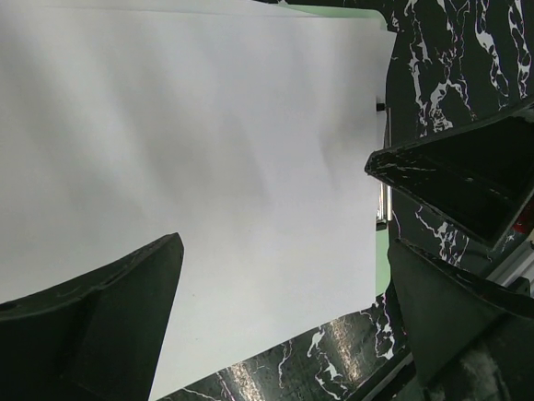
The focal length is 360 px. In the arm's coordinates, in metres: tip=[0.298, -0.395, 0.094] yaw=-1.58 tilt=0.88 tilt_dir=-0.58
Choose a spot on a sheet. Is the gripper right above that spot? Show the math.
Sheet: pixel (142, 132)
Where the gripper would land: (216, 214)
Gap right in the image ≈ -0.039 m
Gap up in the image ≈ 0.047 m
Image right, in the arm's axes = (cos(yaw), sin(yaw)) = (cos(-1.58), sin(-1.58)) = (-0.009, -1.000)
Image up, in the arm's axes = (-sin(yaw), cos(yaw)) = (1.000, -0.009)
Move = gap right × image right + gap up × image up = -0.039 × (-0.009, -1.000) + 0.047 × (1.000, -0.009) = (0.047, 0.039) m
New position = tip + move = (0.298, -0.395) + (0.047, 0.039) = (0.345, -0.356) m
Distance to move = √(0.047² + 0.039²) = 0.061 m
Lined up (within 0.02 m)? 0.061 ≥ 0.02, so no
